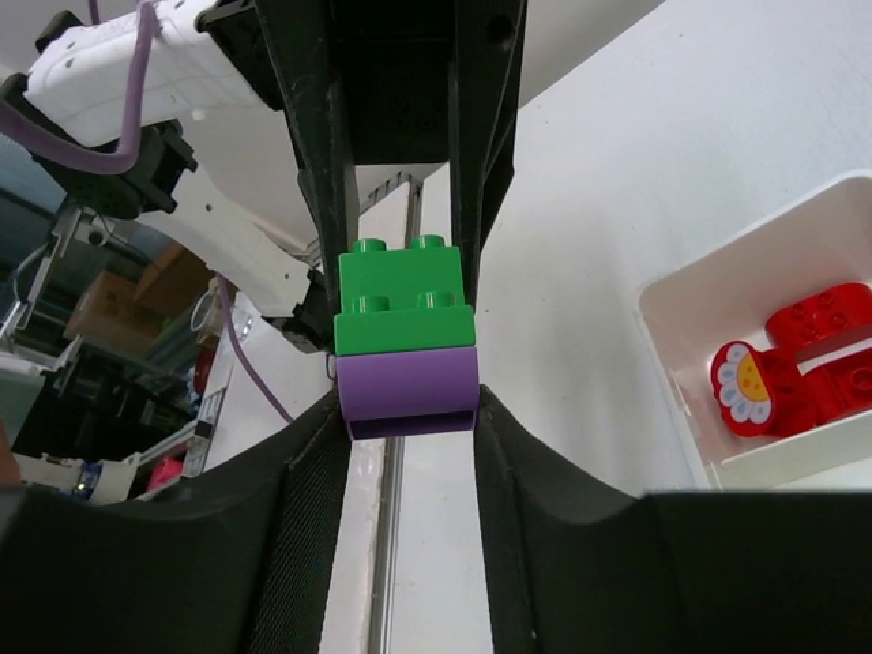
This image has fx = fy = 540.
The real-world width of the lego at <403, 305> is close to 3.0 cm.
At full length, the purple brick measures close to 3.2 cm.
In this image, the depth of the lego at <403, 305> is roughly 13.2 cm.
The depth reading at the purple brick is 12.3 cm.
